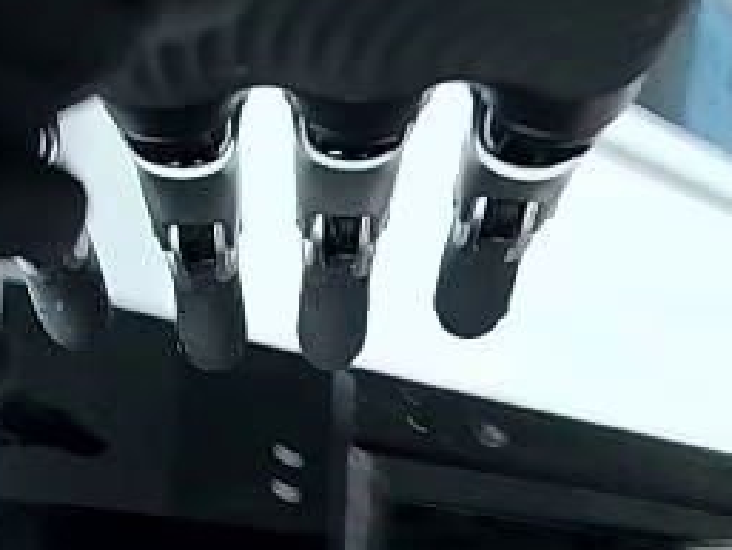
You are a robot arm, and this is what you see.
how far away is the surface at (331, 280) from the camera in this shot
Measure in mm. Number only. 164
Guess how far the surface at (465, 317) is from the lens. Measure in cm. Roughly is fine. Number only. 17
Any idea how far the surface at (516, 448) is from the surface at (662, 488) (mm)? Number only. 73
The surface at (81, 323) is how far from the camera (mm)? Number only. 162
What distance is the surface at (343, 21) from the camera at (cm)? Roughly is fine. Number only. 8
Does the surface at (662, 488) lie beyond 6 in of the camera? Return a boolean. true
